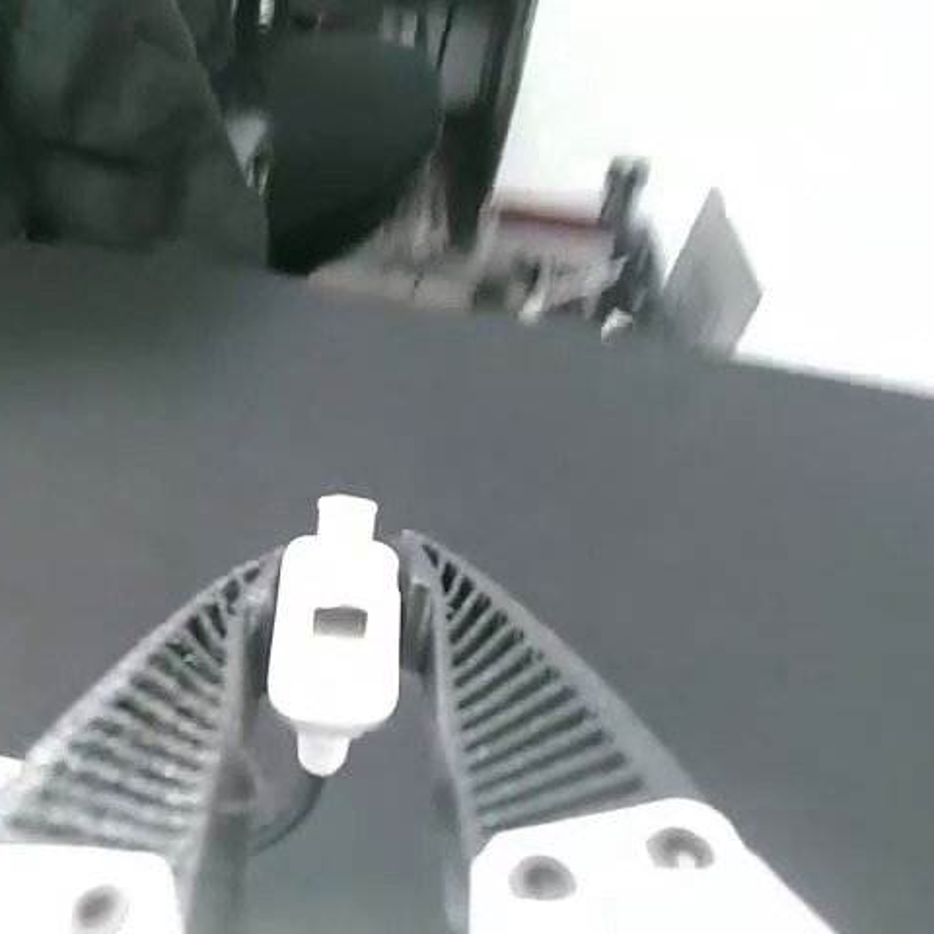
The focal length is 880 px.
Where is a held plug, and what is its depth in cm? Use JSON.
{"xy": [327, 643], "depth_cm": 11.9}
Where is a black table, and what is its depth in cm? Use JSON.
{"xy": [765, 565], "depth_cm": 33.7}
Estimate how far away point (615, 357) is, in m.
0.414
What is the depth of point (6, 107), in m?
0.397
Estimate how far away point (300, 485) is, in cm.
33.5
